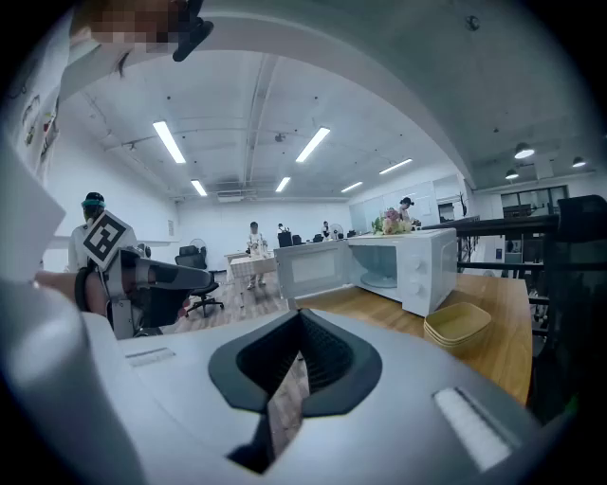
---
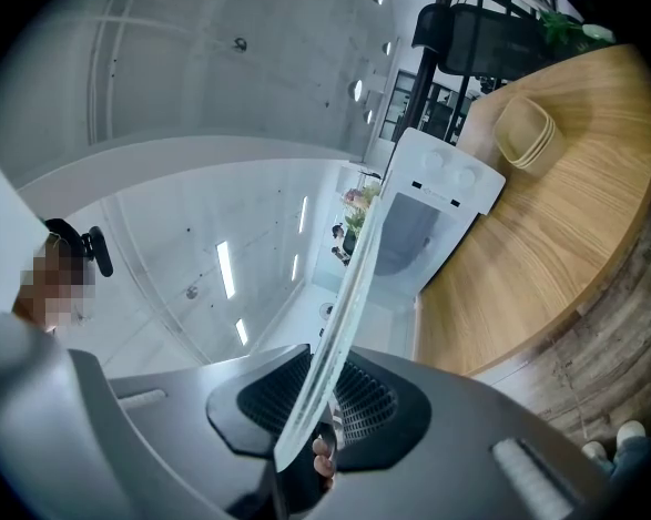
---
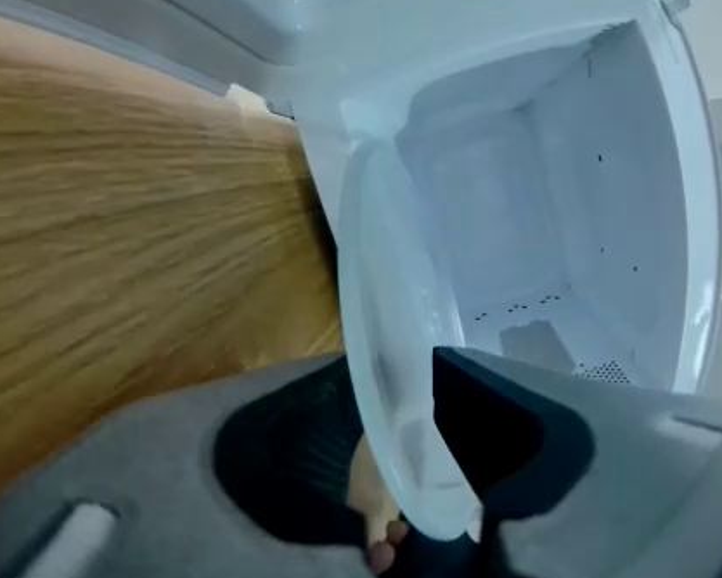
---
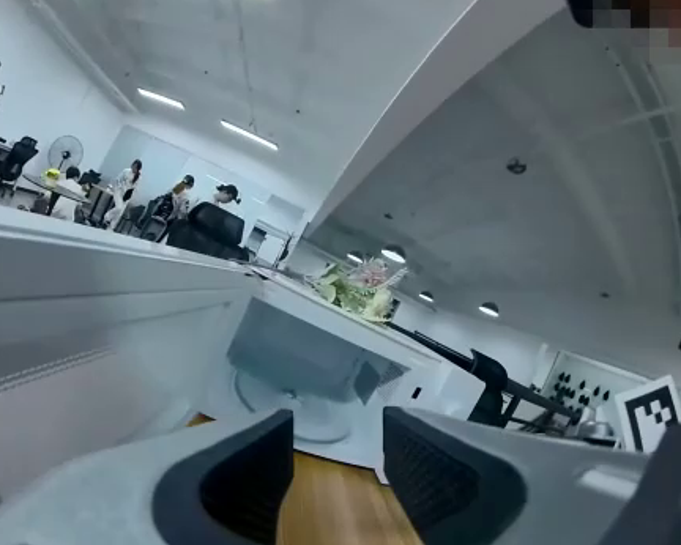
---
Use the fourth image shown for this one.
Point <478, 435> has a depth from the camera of 0.06 m.
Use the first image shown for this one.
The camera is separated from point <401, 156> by 3.67 m.
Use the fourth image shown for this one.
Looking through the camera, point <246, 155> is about 4.52 m away.
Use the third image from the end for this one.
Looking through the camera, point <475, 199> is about 0.28 m away.
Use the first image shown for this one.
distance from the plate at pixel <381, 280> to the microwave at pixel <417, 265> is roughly 0.30 m
